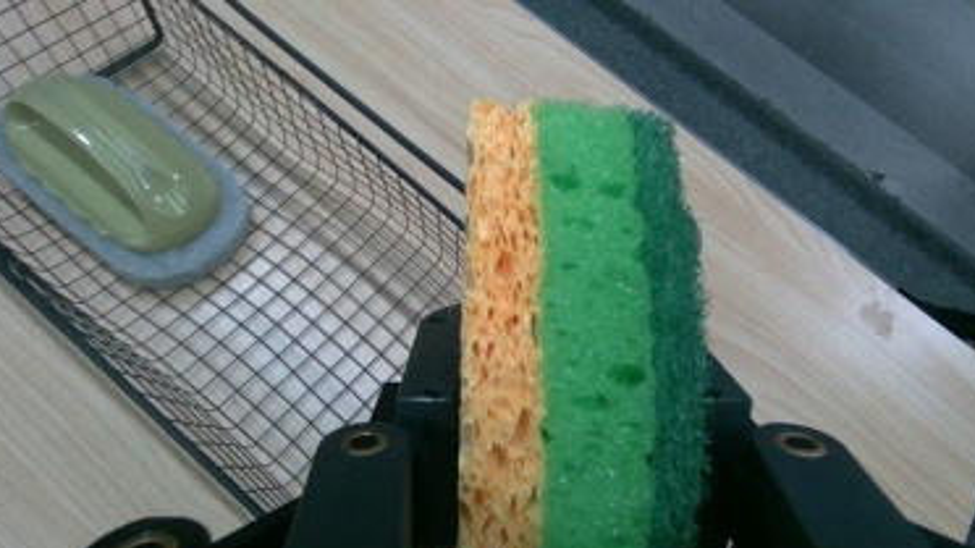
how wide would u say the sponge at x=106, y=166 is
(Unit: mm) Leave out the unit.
74
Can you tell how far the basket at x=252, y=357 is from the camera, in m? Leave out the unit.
0.298
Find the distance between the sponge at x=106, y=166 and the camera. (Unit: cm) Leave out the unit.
26.6
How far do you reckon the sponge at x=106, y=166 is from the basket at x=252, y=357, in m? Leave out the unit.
0.113
